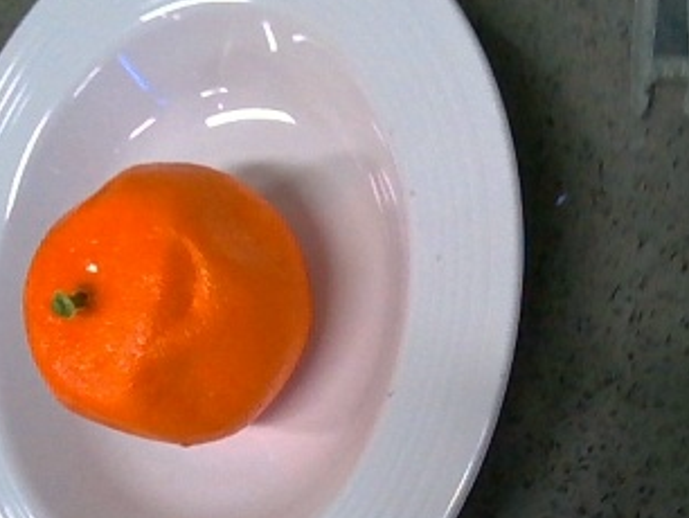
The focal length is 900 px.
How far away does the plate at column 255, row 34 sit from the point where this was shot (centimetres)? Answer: 24.7 centimetres, roughly.
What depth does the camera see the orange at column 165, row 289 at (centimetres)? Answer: 20.8 centimetres or so.
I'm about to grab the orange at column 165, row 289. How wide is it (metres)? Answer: I'd estimate 0.071 metres.
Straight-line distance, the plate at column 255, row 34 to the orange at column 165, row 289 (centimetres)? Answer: Just about 8.5 centimetres.
